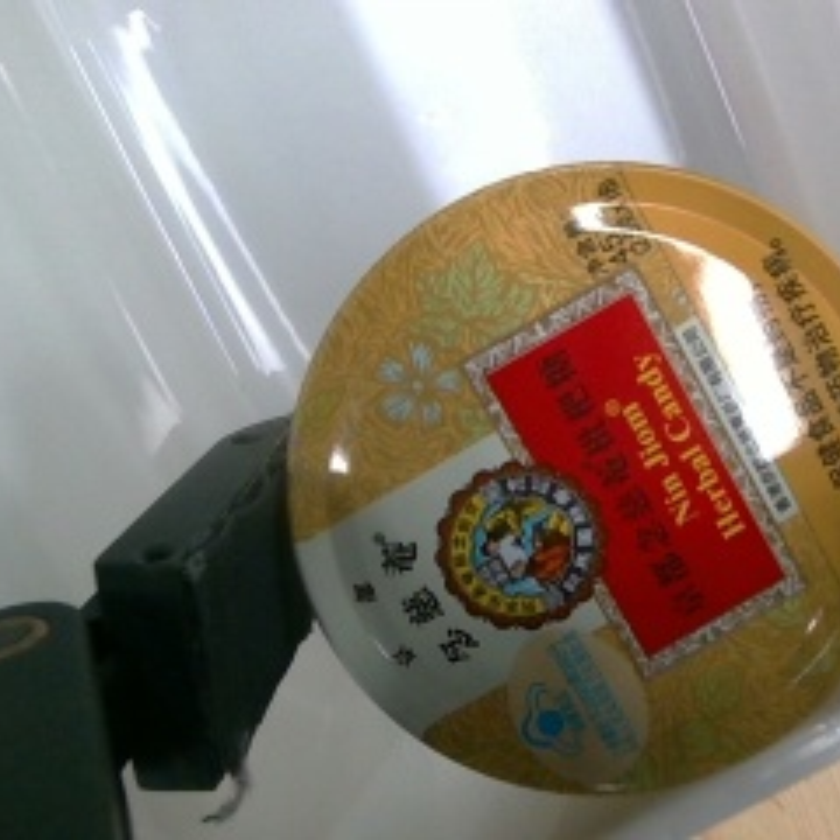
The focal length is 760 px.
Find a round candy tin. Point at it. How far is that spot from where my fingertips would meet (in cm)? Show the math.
Where the fingertips would meet: pixel (590, 463), depth ≈ 11.2 cm
Round candy tin: pixel (607, 463), depth ≈ 7.9 cm
Ahead = object depth − fingertip depth = 7.9 − 11.2 = -3.3 cm
Right of the fingertips ≈ -0.1 cm
Down from the fingertips ≈ -0.2 cm
Straight-line distance = √(ahead² + right² + down²) = √((-3.3)² + (-0.1)² + (-0.2)²) = 3.3 cm
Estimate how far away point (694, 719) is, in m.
0.085
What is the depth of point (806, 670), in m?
0.084
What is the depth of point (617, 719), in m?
0.085
